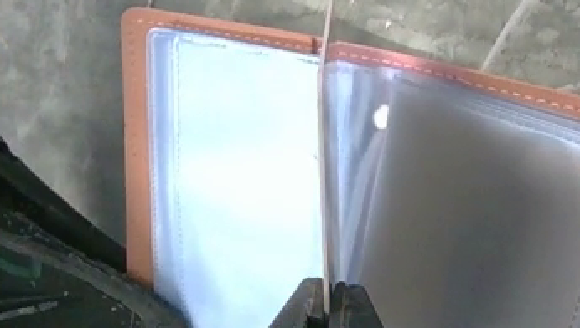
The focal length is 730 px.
Depth estimate for pixel (274, 129), please.

19.2 cm.

How far does pixel (346, 107) lie from the point of view of this shot?

18.0 cm.

How far would I have to move to get from pixel (346, 107) to pixel (461, 46) in a straight line?

3.3 cm.

How far is pixel (265, 300) from me, looking through this camera?

20.8 cm.

